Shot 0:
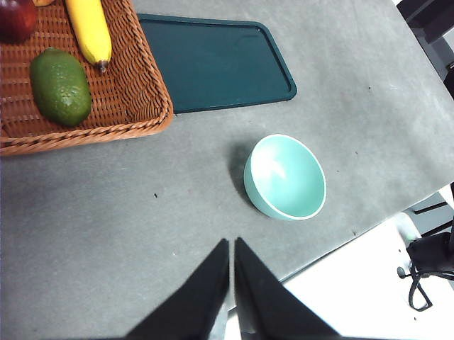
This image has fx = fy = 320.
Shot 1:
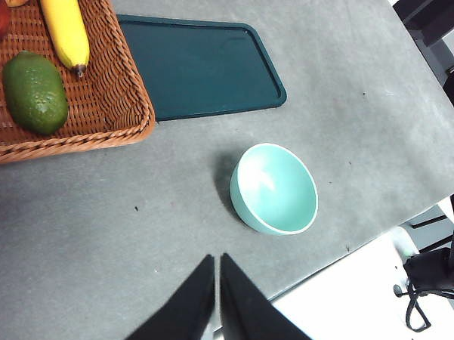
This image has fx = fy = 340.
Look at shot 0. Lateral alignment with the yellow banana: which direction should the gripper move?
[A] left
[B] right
A
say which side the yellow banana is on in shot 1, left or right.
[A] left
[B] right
A
